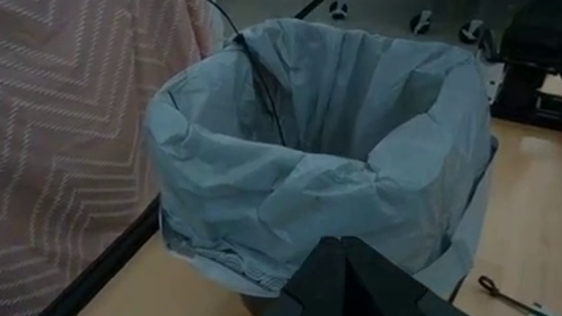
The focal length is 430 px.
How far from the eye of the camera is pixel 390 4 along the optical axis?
288.6 centimetres

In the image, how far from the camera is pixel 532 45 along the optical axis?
573mm

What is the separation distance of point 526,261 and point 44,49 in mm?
1061

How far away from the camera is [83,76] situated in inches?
44.24

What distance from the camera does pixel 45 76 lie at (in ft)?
3.412

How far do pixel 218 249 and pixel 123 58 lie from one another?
1.027m

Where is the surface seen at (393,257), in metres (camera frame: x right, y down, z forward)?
(0.062, 0.055, 0.230)

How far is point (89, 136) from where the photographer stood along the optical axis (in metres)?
1.166

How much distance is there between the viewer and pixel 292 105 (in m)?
0.398

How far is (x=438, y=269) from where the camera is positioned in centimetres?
24.3

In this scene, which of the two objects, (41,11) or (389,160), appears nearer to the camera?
(389,160)

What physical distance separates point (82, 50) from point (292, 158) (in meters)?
1.041

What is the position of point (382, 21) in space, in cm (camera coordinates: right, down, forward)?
(63.8, -84.6, 267.9)

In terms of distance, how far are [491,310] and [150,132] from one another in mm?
361

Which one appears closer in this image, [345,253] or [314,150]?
[345,253]

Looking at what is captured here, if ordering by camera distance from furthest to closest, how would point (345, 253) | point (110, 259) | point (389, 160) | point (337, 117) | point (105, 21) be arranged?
point (105, 21) → point (110, 259) → point (337, 117) → point (389, 160) → point (345, 253)

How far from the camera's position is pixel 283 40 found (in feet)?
1.234

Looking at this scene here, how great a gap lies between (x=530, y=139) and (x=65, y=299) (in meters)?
0.641

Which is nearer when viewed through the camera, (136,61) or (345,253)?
(345,253)

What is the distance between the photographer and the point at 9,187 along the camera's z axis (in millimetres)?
1010

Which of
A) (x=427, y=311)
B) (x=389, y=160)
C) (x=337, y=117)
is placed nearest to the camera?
(x=427, y=311)

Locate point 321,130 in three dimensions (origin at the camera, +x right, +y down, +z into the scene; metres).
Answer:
(0.040, -0.026, 0.416)

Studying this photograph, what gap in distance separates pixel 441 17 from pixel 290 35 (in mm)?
2599
